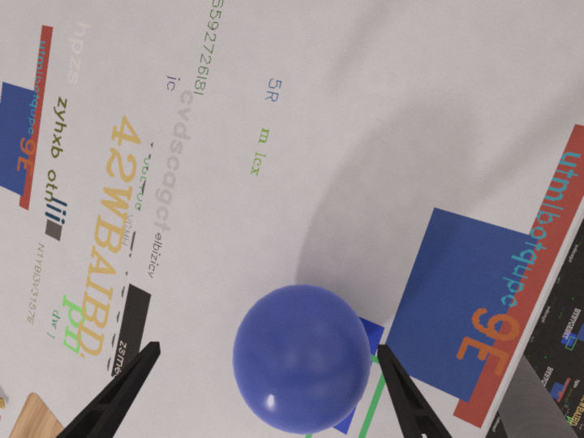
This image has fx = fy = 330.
> Estimate the distance from the camera to the ball @ <302, 358>. Answer in a sentence.
The distance between the lens and the ball @ <302, 358> is 11.0 centimeters.
> please estimate depth for the spot at <134, 242>
Answer in a sentence.
From where the picture was taken, the spot at <134, 242> is about 20.4 centimeters away.
> What depth does the camera see the spot at <450, 68> at? Answer in a sentence.
The range from the camera to the spot at <450, 68> is 13.5 centimeters.
> what is distance between the ball @ <302, 358> and the spot at <298, 54>
Answer in a sentence.
From the ball @ <302, 358> to the spot at <298, 54> it is 13.5 centimeters.
